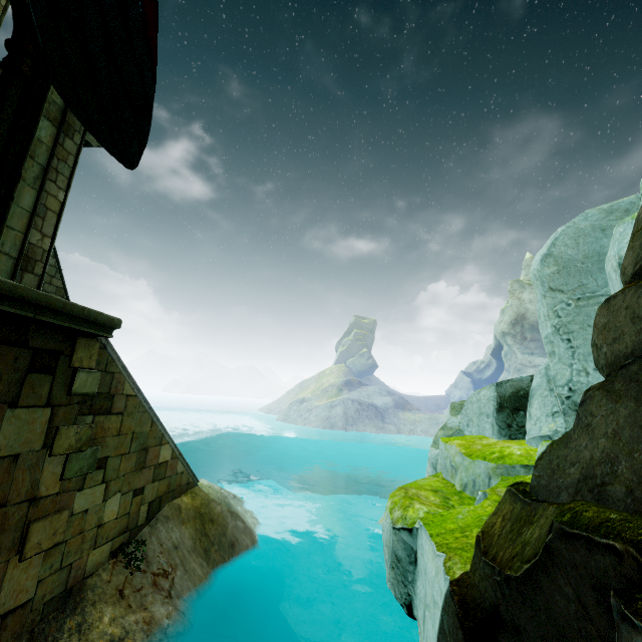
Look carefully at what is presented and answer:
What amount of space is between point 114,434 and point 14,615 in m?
2.46

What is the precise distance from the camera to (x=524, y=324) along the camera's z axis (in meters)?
53.5

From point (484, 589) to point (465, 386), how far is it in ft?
241

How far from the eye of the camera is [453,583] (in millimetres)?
3049

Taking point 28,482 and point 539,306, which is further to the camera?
point 539,306

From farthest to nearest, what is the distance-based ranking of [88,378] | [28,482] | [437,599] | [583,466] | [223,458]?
[223,458] → [88,378] → [28,482] → [437,599] → [583,466]

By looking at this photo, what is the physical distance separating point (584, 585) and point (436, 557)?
2.34m

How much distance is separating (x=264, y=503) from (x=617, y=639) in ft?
45.1

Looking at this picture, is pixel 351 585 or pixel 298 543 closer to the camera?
pixel 351 585

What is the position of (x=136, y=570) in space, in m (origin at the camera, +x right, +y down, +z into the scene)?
(-3.46, 4.68, 6.03)

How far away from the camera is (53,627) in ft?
15.5

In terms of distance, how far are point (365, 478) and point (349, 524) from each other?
24.9 m

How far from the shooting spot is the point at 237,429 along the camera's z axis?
65.2m

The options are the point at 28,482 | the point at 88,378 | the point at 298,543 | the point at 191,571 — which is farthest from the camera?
the point at 298,543

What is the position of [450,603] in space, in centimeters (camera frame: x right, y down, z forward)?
(120, 261, 297)

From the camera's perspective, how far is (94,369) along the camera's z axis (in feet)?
17.7

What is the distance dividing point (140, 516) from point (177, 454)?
1.46 m

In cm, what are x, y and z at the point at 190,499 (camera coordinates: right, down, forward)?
(-338, 460, 829)

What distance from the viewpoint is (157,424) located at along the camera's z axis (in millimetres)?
7121

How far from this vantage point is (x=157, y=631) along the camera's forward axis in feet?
17.7

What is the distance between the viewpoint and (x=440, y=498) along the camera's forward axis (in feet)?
18.6

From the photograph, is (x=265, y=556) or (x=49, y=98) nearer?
(x=49, y=98)

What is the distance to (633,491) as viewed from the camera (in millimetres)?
1844
